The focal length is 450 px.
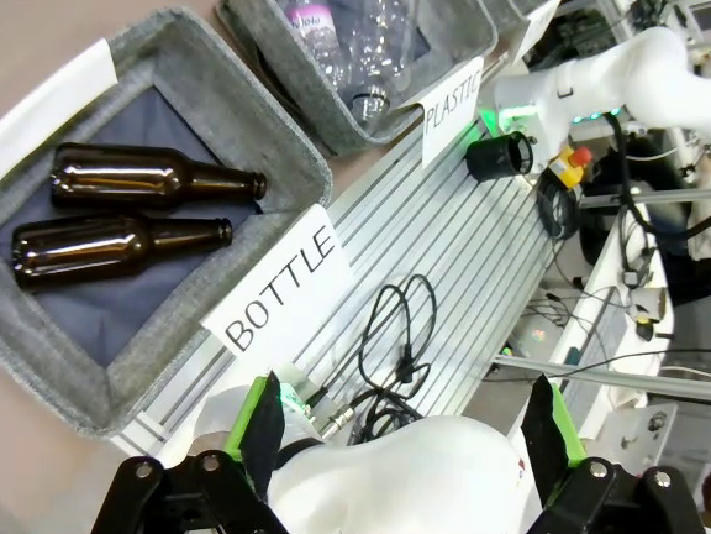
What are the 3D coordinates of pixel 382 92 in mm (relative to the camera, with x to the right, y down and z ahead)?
(27, -188, 457)

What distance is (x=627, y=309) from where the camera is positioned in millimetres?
975

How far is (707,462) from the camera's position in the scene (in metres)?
1.56

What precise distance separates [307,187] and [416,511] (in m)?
0.28

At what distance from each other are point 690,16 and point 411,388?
8.260ft

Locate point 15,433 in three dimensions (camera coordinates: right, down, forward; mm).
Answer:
(-313, 147, 304)

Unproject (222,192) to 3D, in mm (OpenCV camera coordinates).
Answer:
(-117, -66, 379)

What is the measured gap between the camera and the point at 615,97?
65.1 cm

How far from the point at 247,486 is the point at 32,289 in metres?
0.31

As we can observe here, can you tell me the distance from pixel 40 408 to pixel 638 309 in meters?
1.22

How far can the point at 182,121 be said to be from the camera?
392mm

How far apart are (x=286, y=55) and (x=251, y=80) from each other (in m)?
0.07

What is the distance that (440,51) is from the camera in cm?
55.9

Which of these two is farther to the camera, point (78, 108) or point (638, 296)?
point (638, 296)

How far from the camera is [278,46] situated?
0.38 metres

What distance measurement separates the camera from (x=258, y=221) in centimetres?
41.8

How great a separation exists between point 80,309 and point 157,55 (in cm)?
24.0

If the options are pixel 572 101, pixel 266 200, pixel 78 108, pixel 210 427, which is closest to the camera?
pixel 78 108

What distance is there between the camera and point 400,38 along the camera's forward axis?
0.51 metres

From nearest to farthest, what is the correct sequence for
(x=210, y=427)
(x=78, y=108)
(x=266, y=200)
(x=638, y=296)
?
(x=78, y=108)
(x=266, y=200)
(x=210, y=427)
(x=638, y=296)

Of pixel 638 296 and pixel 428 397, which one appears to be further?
pixel 638 296

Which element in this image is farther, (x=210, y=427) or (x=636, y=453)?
(x=636, y=453)

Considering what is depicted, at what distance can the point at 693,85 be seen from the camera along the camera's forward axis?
50.1 cm
